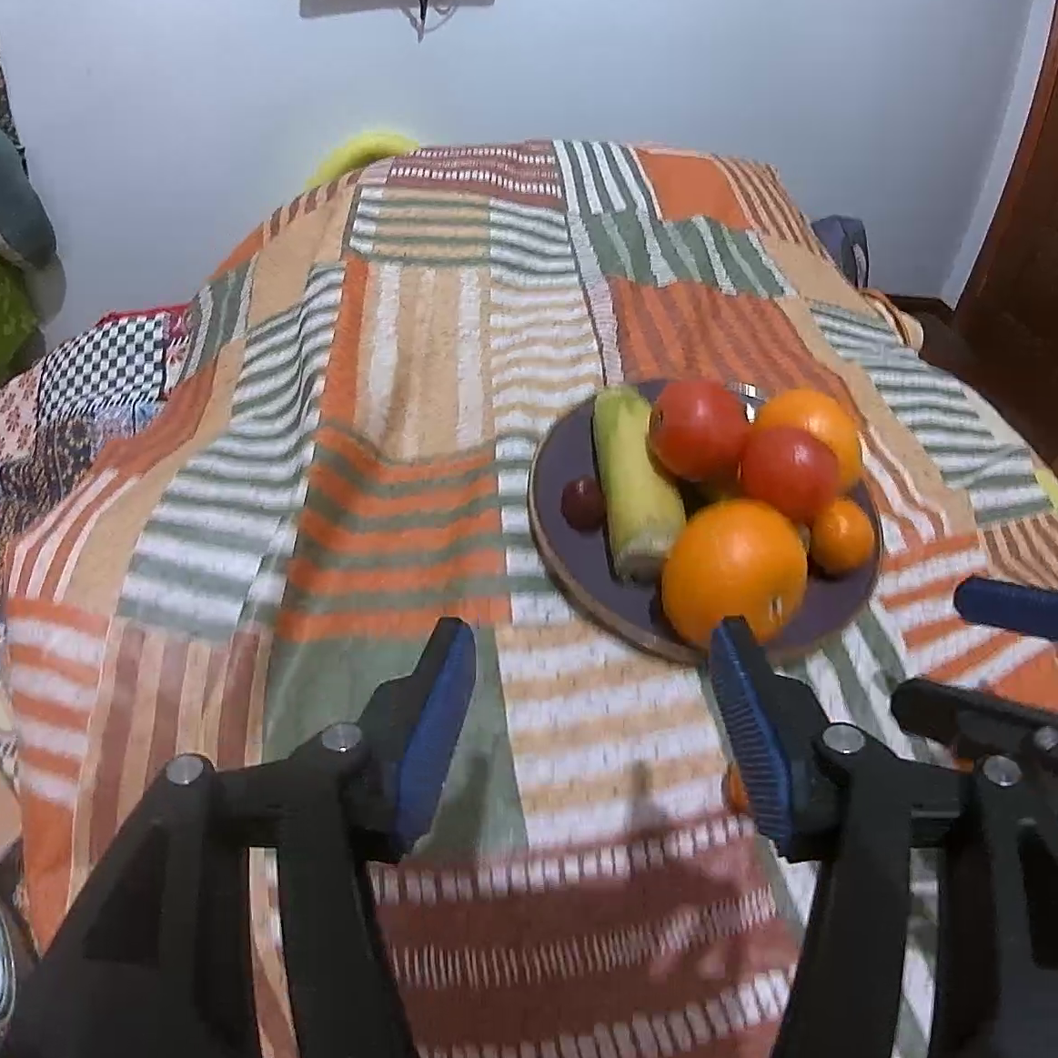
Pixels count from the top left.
Tell me the distance between the large orange located at [733, 572] and the striped patchwork blanket located at [413, 411].
[a] 0.058 m
[b] 0.227 m
[c] 0.115 m
Answer: b
Tell me the distance between the dark round plate located at [845, 602] and the small mandarin located at [842, 536].
[a] 0.054 m
[b] 0.034 m
Answer: b
Tell me the distance between the yellow-green banana located at [636, 484] and the small dark red fruit located at [583, 502].
[a] 0.043 m
[b] 0.027 m
Answer: b
Width of the yellow-green banana located at [636, 484] please.
[a] 0.033 m
[b] 0.066 m
[c] 0.016 m
Answer: a
At what distance from the camera does the yellow-green banana located at [636, 484] appear?
[a] 0.618 m
[b] 0.406 m
[c] 0.175 m
[d] 0.267 m
Answer: d
Depth reading at the large orange located at [733, 572]?
[a] 0.436 m
[b] 0.209 m
[c] 0.909 m
Answer: b
